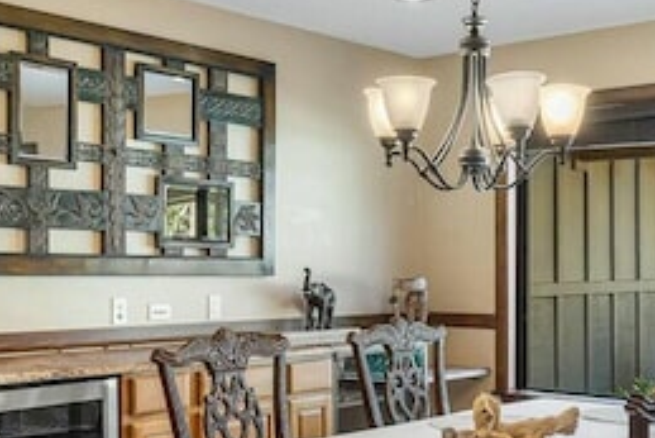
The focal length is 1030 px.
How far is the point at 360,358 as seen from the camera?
3358 millimetres

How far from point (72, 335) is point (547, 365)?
8.29 feet

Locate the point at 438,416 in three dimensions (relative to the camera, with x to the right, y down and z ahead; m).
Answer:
(0.39, 0.69, 3.55)

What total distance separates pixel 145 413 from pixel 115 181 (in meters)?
1.05

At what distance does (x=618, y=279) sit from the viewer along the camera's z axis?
5.40 m

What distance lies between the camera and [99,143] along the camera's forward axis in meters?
4.36

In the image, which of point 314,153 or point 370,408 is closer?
point 370,408

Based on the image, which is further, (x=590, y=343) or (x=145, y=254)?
(x=590, y=343)

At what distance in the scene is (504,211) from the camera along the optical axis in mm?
5510

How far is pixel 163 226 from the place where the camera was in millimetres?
4566

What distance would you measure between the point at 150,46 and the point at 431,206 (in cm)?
197

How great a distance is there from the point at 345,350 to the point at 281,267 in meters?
0.59

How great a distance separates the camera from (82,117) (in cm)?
434

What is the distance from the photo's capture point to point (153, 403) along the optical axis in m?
3.87

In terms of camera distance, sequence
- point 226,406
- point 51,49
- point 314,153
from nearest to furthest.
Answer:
point 226,406
point 51,49
point 314,153

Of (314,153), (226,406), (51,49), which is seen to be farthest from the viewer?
(314,153)

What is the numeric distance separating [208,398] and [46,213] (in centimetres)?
145

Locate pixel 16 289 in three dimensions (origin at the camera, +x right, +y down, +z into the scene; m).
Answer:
(-1.19, 0.28, 4.11)

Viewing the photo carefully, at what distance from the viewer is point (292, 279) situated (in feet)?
16.9

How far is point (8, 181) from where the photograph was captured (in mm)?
4091

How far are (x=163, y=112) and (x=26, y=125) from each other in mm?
661

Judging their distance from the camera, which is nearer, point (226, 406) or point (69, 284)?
point (226, 406)

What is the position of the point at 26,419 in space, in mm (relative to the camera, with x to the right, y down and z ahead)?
(-991, 668, 3522)
